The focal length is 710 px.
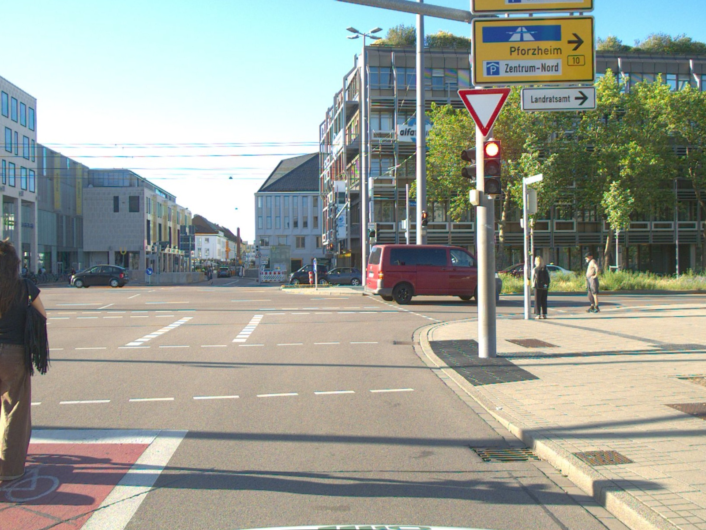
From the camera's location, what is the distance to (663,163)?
6186 cm

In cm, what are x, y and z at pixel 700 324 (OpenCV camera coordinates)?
(767, 125, 1592)

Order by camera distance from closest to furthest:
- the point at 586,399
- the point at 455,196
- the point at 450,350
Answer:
the point at 586,399 → the point at 450,350 → the point at 455,196

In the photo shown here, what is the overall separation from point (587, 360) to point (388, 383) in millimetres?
3381

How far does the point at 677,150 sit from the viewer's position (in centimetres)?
6971

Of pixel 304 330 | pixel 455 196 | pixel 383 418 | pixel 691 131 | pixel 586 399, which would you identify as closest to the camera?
pixel 383 418

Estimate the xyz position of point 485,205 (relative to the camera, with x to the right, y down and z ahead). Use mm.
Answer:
(12670, -5405, 68525)

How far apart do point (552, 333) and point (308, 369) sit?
21.3 ft

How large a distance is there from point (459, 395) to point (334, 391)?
1462mm

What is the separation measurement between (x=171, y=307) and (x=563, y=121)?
4385 cm

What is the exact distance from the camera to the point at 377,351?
12013 millimetres

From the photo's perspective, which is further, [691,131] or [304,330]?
[691,131]

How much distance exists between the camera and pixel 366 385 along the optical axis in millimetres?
8821

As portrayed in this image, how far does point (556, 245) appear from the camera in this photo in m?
68.1

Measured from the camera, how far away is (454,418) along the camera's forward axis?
23.3 feet

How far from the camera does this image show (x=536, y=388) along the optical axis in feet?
27.9

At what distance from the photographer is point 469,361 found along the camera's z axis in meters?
11.0

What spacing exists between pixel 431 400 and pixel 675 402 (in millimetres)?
2513

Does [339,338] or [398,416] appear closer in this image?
[398,416]

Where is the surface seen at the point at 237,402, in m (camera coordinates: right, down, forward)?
(-1.25, 1.41, 7.67)

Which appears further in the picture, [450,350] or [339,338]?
[339,338]

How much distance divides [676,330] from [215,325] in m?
10.1

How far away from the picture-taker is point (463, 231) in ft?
223
